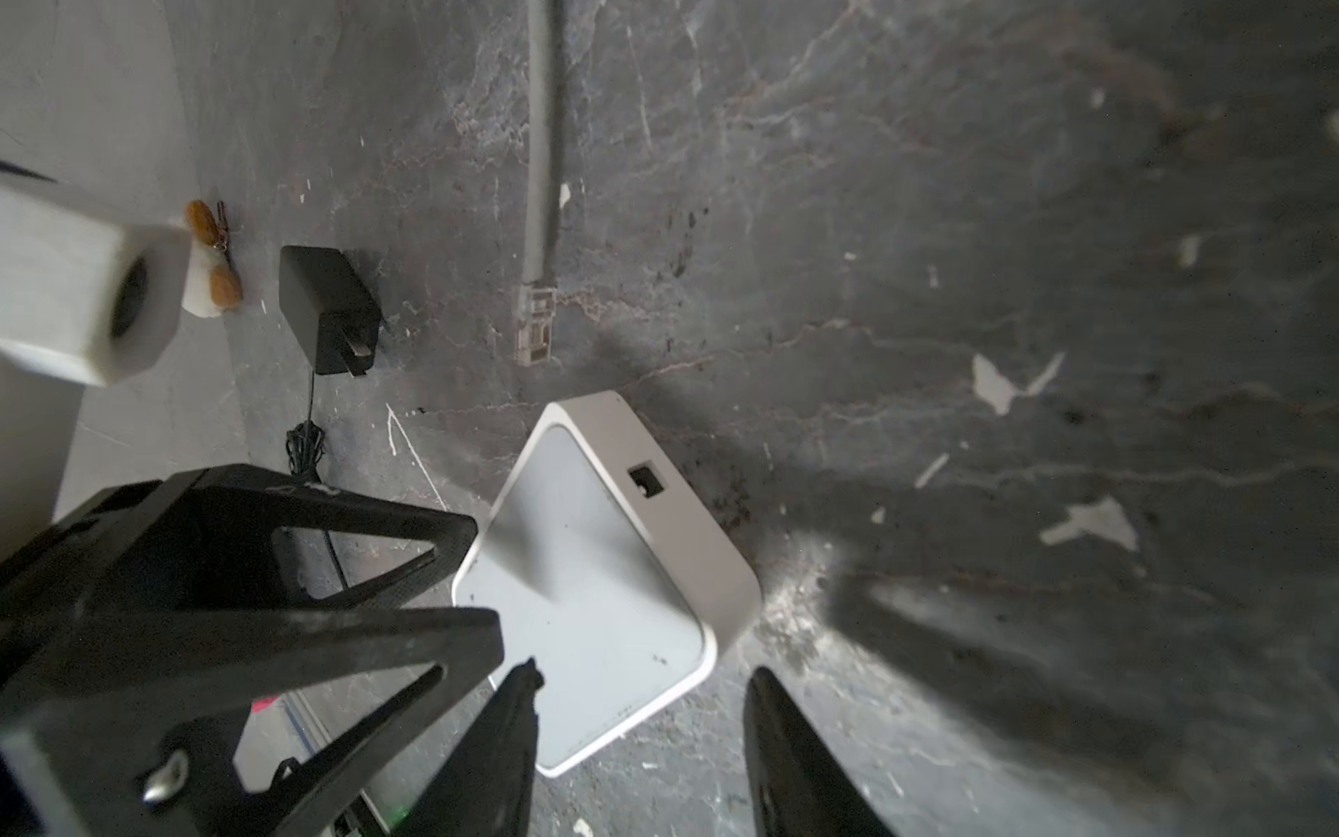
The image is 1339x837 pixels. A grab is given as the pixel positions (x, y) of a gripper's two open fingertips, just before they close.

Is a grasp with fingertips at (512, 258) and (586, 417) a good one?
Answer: No

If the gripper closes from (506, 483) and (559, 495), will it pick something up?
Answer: No

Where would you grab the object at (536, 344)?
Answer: [[517, 318], [577, 345]]

